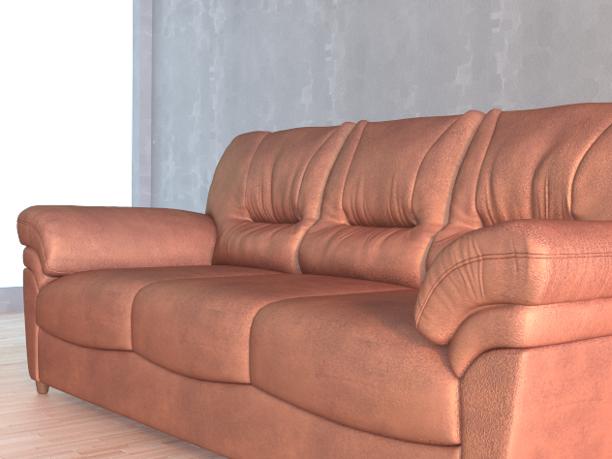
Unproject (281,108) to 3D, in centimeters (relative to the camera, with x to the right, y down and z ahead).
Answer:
(-13, -66, 470)

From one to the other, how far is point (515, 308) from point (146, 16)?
474 centimetres

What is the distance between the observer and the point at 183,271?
271 centimetres

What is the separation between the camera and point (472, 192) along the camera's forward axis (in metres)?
2.38

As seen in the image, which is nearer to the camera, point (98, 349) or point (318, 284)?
point (318, 284)

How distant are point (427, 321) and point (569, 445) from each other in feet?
1.14

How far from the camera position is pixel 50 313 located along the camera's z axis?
2.79 meters

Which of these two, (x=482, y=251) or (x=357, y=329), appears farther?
(x=357, y=329)

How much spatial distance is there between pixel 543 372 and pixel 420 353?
0.24 metres

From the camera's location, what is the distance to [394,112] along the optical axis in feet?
13.3

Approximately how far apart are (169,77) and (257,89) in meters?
0.94

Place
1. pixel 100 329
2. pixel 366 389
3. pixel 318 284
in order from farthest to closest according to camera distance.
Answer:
pixel 100 329 → pixel 318 284 → pixel 366 389

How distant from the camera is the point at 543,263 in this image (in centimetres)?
139

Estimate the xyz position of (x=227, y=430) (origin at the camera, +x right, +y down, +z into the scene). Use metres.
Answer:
(-0.19, 0.49, 2.08)

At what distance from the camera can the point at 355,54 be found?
13.9ft

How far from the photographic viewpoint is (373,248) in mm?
2527

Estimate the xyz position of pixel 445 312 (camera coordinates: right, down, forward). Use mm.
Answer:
(253, 150, 1542)

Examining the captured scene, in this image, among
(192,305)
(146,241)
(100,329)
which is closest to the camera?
(192,305)

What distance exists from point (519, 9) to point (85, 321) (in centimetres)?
214

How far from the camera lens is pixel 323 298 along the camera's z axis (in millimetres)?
1999

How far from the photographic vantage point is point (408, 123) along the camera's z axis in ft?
8.98

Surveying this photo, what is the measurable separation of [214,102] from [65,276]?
8.37ft

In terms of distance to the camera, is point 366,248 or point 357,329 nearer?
point 357,329
